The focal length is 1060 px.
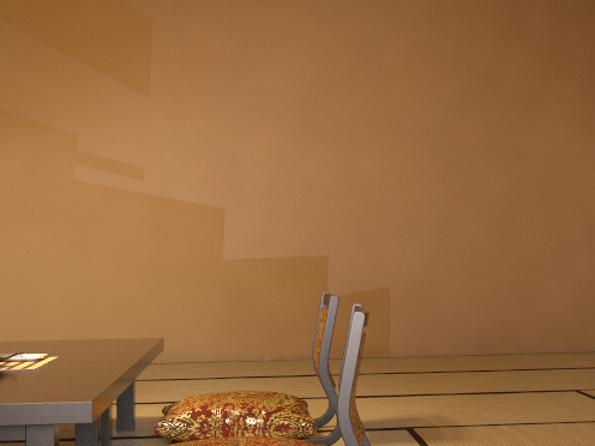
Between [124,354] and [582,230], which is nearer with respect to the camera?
[124,354]

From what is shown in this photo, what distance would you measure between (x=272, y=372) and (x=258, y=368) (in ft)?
0.81

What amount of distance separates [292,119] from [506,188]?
1.54m

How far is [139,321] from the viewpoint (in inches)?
279

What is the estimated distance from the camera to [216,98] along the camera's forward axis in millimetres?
7151

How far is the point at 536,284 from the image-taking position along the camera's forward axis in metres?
7.19

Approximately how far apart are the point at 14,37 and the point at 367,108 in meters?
2.37

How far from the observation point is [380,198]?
23.5ft

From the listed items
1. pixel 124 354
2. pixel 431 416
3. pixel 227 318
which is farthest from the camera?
pixel 227 318

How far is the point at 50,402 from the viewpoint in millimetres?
2527

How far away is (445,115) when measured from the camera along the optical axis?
7209mm

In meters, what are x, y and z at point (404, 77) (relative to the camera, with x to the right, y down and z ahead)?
(0.73, -0.99, 7.21)

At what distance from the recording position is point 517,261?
283 inches

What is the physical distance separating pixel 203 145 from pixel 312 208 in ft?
2.74

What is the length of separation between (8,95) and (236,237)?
1.75m

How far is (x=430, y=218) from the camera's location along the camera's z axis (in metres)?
7.18

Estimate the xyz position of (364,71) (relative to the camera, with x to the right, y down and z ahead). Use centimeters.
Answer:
(45, -103, 720)

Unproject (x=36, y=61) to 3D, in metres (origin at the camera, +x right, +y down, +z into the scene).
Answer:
(-1.71, -1.06, 7.11)

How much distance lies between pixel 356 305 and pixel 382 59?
14.1 ft

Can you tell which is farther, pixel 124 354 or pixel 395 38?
pixel 395 38

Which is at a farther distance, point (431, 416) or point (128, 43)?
point (128, 43)

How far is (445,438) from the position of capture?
12.9ft

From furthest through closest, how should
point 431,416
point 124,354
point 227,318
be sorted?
point 227,318
point 431,416
point 124,354
